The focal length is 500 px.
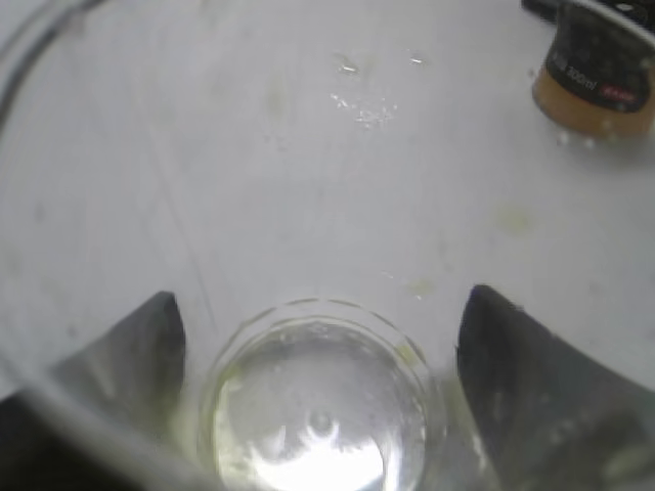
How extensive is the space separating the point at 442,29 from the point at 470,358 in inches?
7.01

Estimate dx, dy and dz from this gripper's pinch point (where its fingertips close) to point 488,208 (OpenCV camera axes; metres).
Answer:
(0.055, -0.032, 0.048)

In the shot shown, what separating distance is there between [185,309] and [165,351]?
4.2cm

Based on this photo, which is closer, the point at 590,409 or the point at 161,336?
the point at 590,409

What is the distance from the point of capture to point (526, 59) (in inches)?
8.94

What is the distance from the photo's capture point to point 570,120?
19.3 cm

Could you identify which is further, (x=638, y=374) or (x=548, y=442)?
(x=638, y=374)

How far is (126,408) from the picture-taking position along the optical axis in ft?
0.288

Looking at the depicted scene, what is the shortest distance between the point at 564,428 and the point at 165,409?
3.06 inches

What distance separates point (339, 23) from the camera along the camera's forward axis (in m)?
0.245

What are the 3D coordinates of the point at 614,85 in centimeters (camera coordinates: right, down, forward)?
(9.9, -4.9, 17.7)

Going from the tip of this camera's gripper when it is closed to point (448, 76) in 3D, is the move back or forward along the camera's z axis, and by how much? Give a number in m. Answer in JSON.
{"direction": "forward", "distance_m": 0.097}

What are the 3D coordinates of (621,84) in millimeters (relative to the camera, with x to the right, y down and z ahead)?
(101, -49, 176)

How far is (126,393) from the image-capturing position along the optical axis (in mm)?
87

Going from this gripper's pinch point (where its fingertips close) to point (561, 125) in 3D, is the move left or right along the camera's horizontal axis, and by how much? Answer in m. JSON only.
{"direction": "right", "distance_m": 0.091}

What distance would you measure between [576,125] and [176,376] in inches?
6.56

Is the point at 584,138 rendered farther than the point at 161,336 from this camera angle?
Yes

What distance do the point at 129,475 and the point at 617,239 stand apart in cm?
15.1

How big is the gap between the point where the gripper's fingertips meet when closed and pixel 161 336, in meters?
0.038

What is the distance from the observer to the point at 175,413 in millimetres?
123

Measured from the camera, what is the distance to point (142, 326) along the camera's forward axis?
3.85 inches

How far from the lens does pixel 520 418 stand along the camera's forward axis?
0.313 feet

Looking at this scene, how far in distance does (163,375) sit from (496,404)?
70 millimetres

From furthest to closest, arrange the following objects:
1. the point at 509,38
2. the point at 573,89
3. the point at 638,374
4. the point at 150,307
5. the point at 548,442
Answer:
the point at 509,38 → the point at 573,89 → the point at 638,374 → the point at 150,307 → the point at 548,442

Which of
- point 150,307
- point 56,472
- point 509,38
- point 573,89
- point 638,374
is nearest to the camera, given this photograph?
point 56,472

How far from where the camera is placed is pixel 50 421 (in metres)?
0.069

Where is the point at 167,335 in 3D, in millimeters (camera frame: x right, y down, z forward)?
(-35, 23, 108)
